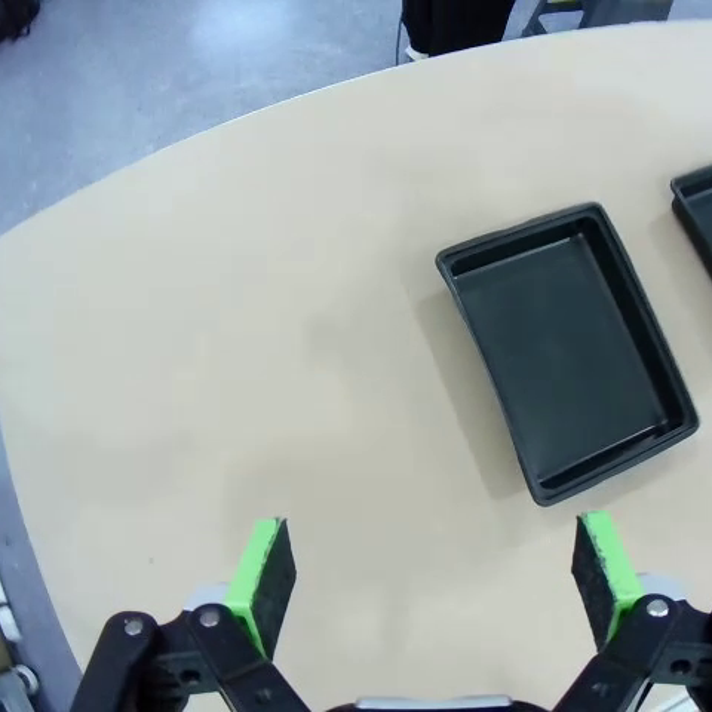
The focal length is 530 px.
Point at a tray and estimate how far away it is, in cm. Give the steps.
Pixel: (549, 297)
Opposite edges: (520, 225), (620, 471)
Apparent span = sqrt((620 - 520)^2 + (471 - 225)^2) = 266 px
Physical span ≈ 19.0 cm
Distance from the camera = focal length * physical span / apparent span = 530 * 19.0 / 266 = 37.9 cm
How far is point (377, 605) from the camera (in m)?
0.352
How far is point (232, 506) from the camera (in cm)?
35.6
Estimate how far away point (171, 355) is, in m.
0.370
